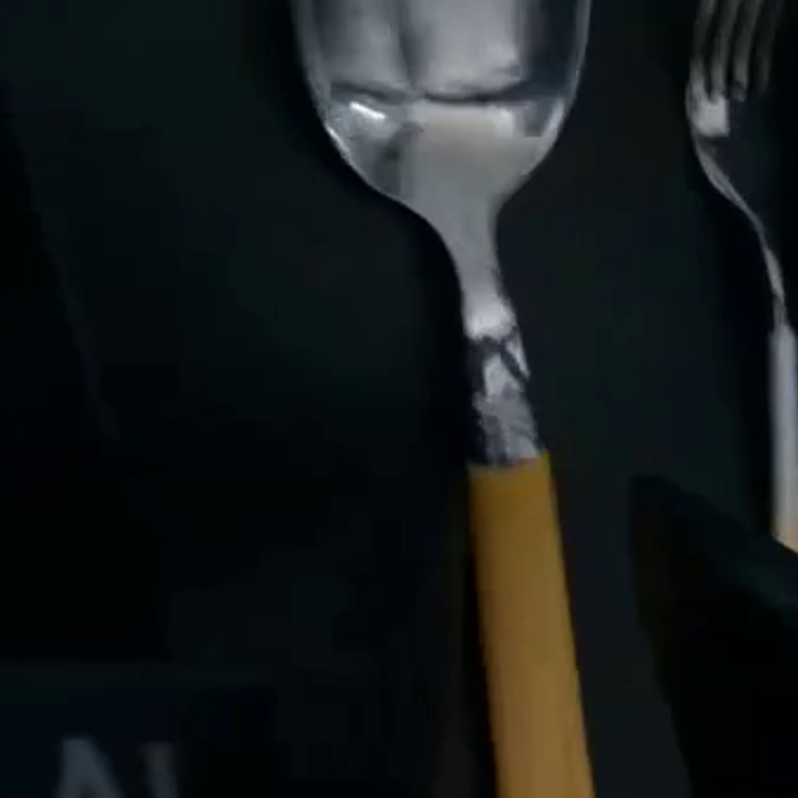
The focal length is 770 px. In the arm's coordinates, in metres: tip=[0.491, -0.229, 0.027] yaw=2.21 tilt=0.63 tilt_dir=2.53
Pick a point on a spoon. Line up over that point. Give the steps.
Spoon: at (442, 29)
Going straight down, the gripper lands at: (482, 481)
Gap right in the picture ≈ -0.004 m
Gap up in the picture ≈ 0.070 m
Picture right, in the arm's axes = (cos(yaw), sin(yaw)) = (cos(2.21), sin(2.21)) = (-0.597, 0.803)
Picture up, in the arm's axes = (-sin(yaw), cos(yaw)) = (-0.803, -0.597)
Move = gap right × picture right + gap up × picture up = -0.004 × (-0.597, 0.803) + 0.070 × (-0.803, -0.597) = (-0.054, -0.045) m
Goal = tip + move = (0.491, -0.229) + (-0.054, -0.045) = (0.437, -0.274) m
Distance to move = √((-0.054)² + (-0.045)²) = 0.070 m
Lined up already (within 0.02 m)? 0.070 ≥ 0.02, so no
